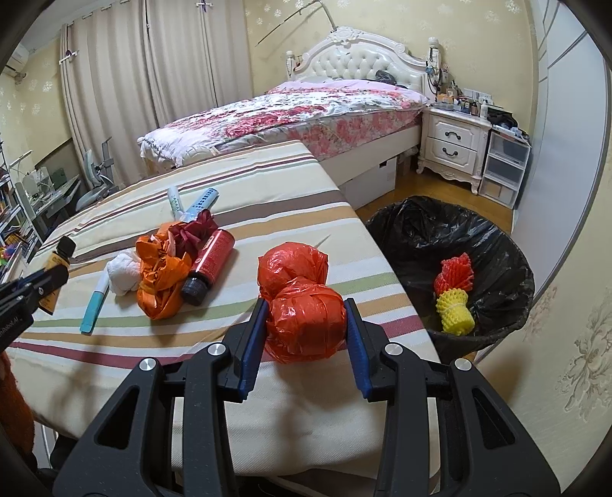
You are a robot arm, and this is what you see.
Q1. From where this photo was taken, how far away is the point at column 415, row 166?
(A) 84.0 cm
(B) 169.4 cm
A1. B

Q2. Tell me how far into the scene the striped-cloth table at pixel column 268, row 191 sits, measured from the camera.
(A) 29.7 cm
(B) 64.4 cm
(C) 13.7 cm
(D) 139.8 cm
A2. A

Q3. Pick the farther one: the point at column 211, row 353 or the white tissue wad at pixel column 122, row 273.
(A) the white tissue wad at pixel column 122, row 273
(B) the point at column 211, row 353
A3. A

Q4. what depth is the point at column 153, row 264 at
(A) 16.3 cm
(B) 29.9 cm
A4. A

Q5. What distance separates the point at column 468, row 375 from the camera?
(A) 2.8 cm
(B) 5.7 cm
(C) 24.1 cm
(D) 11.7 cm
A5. B

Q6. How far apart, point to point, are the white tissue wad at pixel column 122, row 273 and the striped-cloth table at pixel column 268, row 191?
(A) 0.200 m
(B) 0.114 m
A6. A

